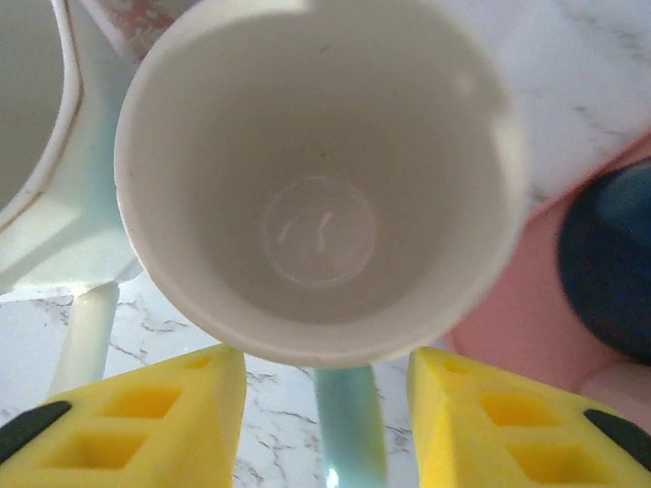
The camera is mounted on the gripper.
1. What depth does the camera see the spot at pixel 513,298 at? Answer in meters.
0.176 meters
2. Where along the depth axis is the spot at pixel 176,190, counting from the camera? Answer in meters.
0.089 meters
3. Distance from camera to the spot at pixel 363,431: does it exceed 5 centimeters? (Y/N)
Y
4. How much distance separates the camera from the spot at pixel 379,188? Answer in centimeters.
12.8 centimeters
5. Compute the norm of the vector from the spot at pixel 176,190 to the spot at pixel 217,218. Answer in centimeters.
1.9 centimeters
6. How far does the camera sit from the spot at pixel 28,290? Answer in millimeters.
90 millimeters
